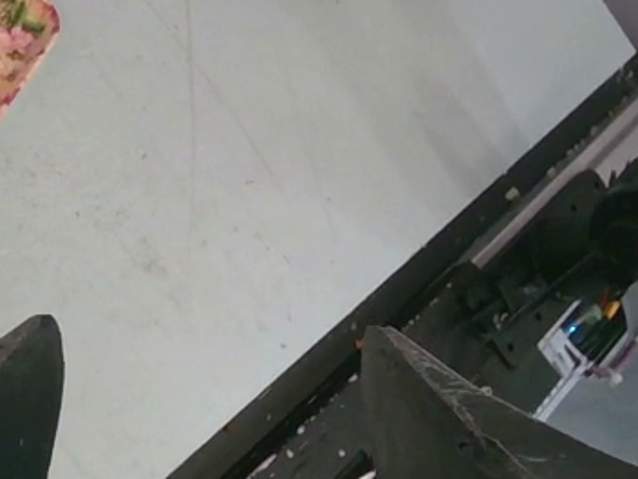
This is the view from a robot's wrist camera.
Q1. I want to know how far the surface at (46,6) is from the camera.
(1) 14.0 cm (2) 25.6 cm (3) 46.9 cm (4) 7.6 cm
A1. (3)

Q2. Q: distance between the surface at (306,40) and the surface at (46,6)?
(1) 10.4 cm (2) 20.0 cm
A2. (2)

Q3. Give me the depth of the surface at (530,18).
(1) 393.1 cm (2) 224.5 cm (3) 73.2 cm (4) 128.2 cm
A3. (3)

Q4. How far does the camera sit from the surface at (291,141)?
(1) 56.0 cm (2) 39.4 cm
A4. (1)

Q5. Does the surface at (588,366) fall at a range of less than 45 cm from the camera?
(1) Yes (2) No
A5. (2)

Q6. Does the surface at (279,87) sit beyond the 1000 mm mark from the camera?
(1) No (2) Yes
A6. (1)

